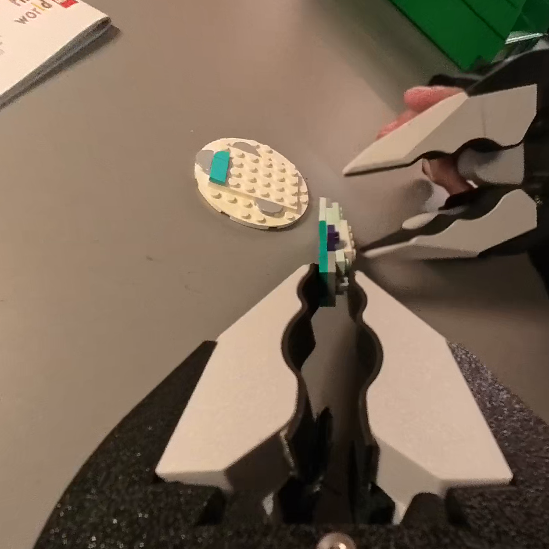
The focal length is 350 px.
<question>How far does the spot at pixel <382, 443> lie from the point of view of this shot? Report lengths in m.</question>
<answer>Approx. 0.06 metres.</answer>
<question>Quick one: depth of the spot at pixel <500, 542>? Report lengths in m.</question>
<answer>Approx. 0.04 metres.</answer>
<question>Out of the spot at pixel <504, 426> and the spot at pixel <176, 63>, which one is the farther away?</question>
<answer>The spot at pixel <176, 63>.</answer>
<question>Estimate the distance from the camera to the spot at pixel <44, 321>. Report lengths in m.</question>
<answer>Approx. 0.14 metres.</answer>
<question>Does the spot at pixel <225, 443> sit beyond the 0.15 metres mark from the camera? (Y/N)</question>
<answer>N.</answer>
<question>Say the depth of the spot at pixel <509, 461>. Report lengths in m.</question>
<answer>Approx. 0.06 metres.</answer>
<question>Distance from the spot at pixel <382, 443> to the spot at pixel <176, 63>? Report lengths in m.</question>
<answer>Approx. 0.26 metres.</answer>
